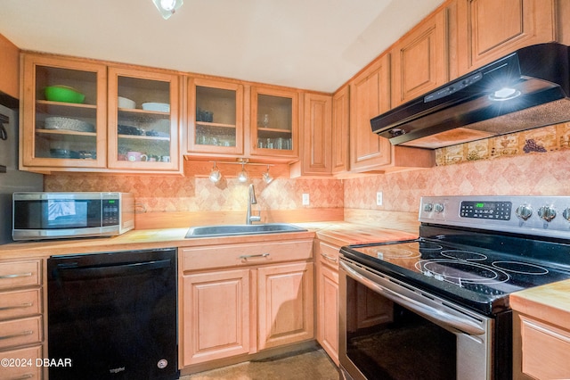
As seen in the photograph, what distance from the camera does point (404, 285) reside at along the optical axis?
856 mm

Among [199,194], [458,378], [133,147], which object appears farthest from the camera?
[199,194]

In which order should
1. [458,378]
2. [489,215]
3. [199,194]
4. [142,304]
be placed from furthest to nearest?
[199,194], [142,304], [489,215], [458,378]

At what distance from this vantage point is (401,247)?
1251mm

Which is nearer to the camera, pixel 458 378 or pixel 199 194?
pixel 458 378

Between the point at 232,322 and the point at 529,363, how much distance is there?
54.7 inches

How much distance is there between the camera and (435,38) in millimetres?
1185

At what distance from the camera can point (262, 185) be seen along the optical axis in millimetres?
2211

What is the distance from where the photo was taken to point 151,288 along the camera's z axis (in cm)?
137

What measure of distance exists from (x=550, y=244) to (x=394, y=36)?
48.5 inches

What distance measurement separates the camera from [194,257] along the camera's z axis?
1.46 meters

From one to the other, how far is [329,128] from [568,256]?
61.9 inches

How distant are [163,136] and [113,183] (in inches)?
22.1

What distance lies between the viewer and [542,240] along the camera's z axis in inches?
37.2

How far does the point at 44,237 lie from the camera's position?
4.45 feet

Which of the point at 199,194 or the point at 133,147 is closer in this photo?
the point at 133,147

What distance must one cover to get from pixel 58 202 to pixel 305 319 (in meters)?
1.71

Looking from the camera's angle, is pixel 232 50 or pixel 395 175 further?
pixel 395 175

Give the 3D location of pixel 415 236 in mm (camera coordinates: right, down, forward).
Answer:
(803, 288, 1482)

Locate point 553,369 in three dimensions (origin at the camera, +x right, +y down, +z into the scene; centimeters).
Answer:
(60, 40, 53)

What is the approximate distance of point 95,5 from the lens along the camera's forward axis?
1141 mm

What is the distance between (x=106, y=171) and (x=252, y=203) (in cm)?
105

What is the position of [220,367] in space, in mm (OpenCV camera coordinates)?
(-421, 1158, 1569)
